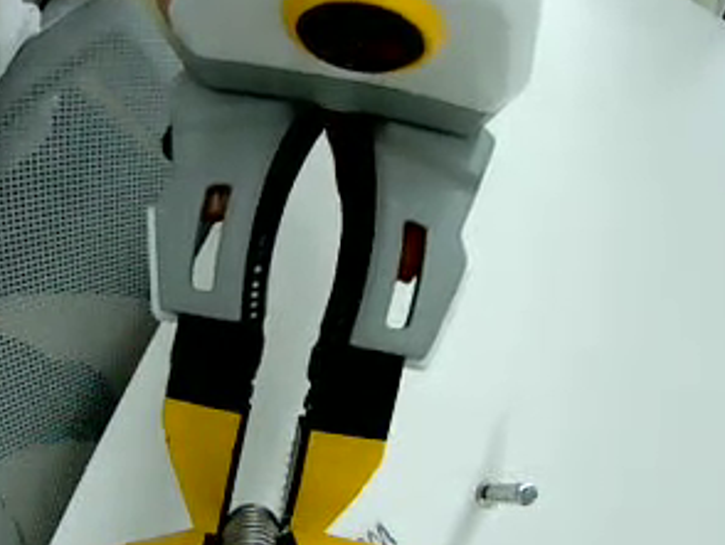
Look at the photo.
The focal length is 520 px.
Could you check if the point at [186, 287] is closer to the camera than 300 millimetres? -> yes
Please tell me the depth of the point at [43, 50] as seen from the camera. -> roughly 22.1 centimetres
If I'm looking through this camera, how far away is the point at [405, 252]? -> roughly 13.4 centimetres
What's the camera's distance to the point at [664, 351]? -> roughly 32.9 centimetres
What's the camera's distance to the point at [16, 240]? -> roughly 24.1 centimetres
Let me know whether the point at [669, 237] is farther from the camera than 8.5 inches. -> yes
